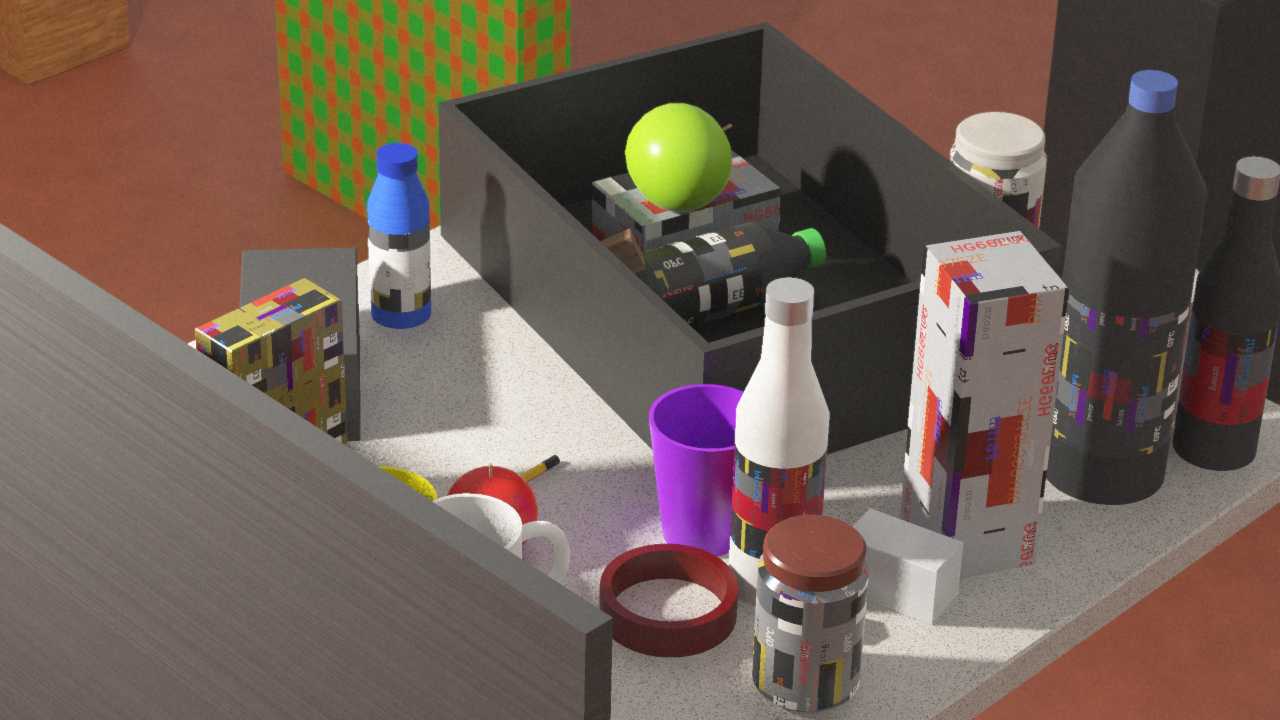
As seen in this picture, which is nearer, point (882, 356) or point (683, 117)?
point (882, 356)

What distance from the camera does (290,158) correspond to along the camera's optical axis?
13.972ft

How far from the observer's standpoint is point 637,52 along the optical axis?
4.635m

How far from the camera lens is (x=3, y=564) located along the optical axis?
199.3 centimetres

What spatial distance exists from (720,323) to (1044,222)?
1.475m

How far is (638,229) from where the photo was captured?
2.239 m

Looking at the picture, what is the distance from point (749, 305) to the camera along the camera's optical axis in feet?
7.269

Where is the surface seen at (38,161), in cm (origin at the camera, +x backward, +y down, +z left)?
(-430.2, -29.2, 88.4)

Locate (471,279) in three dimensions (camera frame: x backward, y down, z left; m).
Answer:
(-2.278, -0.063, 0.131)

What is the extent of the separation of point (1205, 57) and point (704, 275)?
1.340 meters

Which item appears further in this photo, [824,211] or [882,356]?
[824,211]

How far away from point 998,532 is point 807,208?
1.606ft

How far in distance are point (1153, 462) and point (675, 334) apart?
346 millimetres

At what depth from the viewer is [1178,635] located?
343.0 centimetres

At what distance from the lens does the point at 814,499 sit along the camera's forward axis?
190.3cm

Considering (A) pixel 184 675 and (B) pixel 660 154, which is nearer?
(A) pixel 184 675

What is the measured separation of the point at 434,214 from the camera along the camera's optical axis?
13.297 ft
